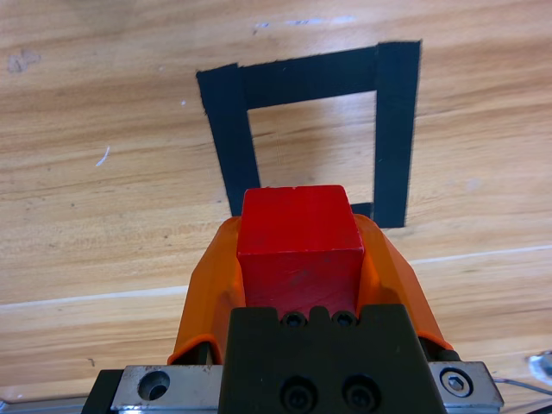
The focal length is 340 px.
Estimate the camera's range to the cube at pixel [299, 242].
11.2 centimetres
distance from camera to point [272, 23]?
14.5 centimetres
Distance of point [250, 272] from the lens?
11.4 centimetres
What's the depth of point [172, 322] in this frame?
24.5 centimetres
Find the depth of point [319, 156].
17.8 centimetres
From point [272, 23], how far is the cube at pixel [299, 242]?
9.8 centimetres
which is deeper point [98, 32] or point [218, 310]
Point [98, 32]
